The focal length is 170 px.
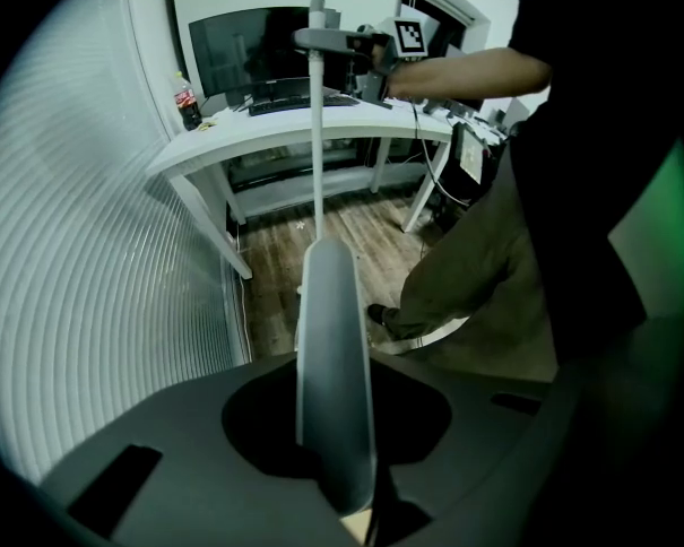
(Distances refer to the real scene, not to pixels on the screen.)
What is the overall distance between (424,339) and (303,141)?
106.4cm

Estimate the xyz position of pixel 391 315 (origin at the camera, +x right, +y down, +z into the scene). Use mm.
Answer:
(233, 198, 770)

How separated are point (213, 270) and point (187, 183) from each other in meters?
0.48

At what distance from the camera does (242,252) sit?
100.4 cm

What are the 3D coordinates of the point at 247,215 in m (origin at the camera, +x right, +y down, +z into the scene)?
(-0.712, -0.441, 1.133)

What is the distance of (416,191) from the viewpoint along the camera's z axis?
1481 mm

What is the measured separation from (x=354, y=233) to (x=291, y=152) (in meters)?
1.17

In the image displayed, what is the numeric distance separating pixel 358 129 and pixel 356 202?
2.843 ft

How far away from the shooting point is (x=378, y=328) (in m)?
0.87

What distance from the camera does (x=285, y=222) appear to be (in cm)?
115.4

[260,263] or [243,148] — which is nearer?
[243,148]

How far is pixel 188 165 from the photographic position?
0.33m

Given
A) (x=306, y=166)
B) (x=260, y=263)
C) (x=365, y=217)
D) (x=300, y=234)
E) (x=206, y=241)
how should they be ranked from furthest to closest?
(x=306, y=166), (x=365, y=217), (x=300, y=234), (x=260, y=263), (x=206, y=241)

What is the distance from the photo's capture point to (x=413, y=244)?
115.7 centimetres

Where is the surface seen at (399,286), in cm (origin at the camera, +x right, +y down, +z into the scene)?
(34.4, 7.8, 99.2)

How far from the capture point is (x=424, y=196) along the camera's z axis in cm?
91.5

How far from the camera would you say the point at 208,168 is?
2.499 ft

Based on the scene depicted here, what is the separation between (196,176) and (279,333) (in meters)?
0.91

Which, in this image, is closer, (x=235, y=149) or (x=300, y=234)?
(x=235, y=149)

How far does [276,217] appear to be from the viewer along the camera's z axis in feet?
3.84

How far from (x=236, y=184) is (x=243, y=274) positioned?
96.2 centimetres

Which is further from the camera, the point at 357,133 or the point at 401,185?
the point at 401,185

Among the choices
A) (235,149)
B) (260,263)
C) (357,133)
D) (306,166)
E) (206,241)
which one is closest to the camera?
(235,149)
